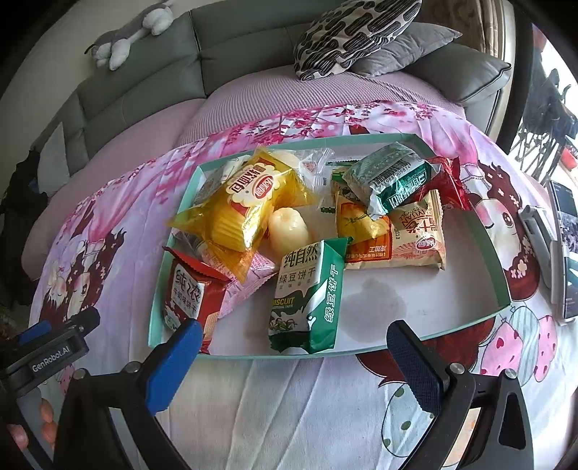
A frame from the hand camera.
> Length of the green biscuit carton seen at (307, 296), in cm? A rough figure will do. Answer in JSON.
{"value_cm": 7}
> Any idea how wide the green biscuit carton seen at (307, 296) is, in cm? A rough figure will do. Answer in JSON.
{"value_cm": 5}
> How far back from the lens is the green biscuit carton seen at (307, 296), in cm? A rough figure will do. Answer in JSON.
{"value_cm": 13}
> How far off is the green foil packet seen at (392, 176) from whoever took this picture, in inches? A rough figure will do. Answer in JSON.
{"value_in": 6}
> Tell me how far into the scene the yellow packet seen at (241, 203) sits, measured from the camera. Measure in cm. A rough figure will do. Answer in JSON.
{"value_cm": 14}
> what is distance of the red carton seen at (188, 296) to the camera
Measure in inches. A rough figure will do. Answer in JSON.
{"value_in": 5}
